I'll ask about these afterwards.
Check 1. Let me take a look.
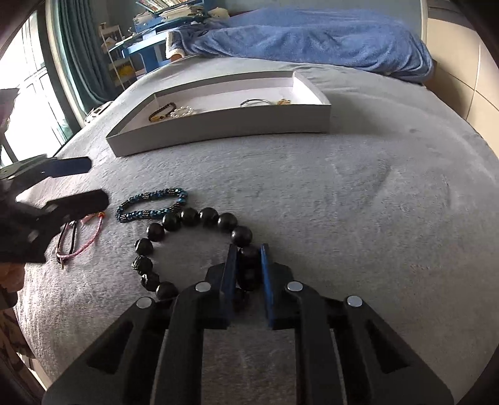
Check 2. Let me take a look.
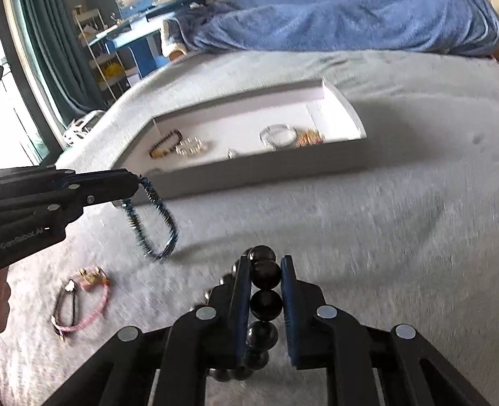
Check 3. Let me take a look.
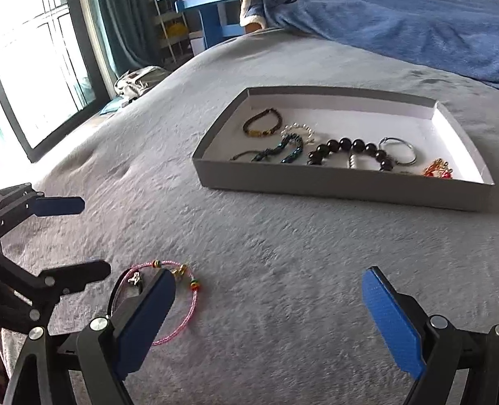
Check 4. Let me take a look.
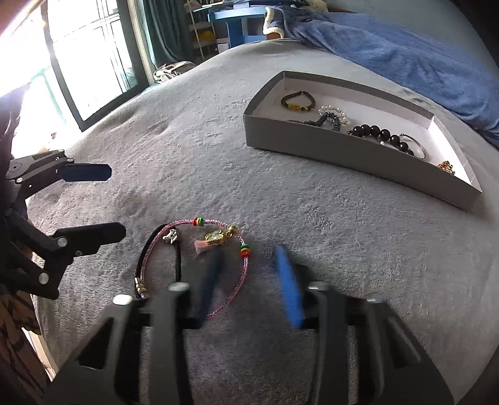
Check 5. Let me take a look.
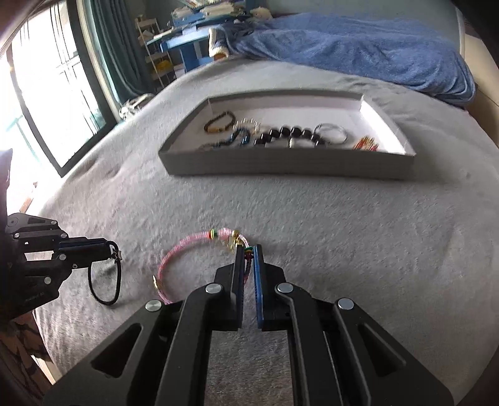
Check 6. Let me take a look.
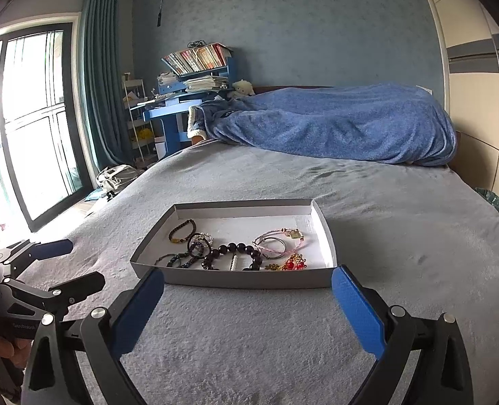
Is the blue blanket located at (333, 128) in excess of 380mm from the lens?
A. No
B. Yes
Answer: B.
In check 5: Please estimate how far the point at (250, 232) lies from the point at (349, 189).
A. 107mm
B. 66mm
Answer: A.
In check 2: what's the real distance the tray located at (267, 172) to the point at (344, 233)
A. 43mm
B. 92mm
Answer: B.
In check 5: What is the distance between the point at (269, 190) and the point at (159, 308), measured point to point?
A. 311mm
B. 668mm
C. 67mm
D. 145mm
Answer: D.
